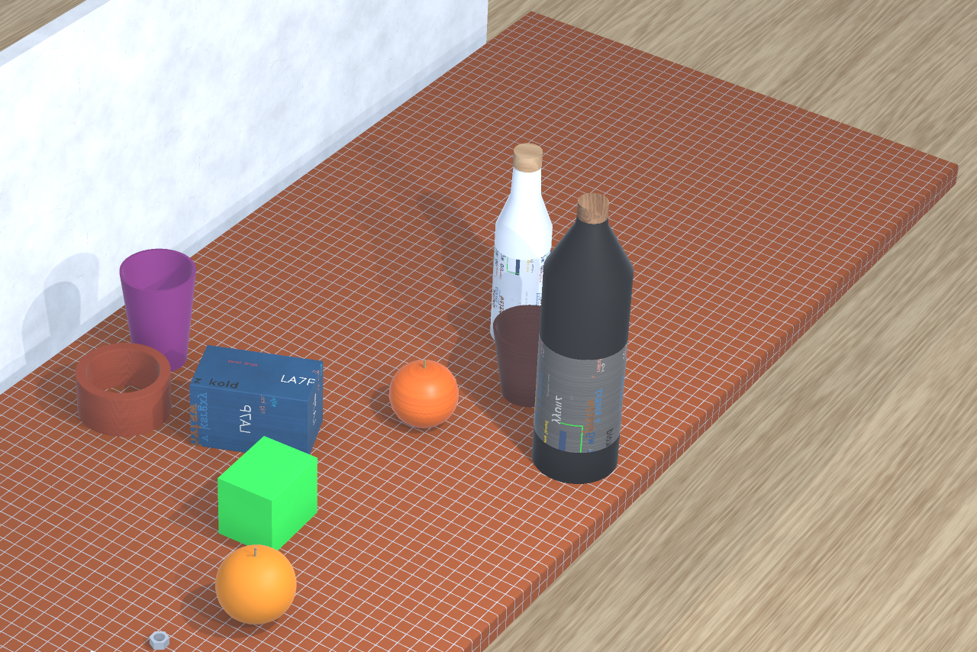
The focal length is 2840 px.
- camera range to the block near <267, 494>: 272 centimeters.
- the nut near <158, 637> distance from lens: 265 centimeters.
- est. distance the box near <255, 399> to the cup near <159, 301>: 16 centimeters.
- the spot at <309, 508> observed depth: 279 centimeters.
- the spot at <363, 47> depth: 346 centimeters.
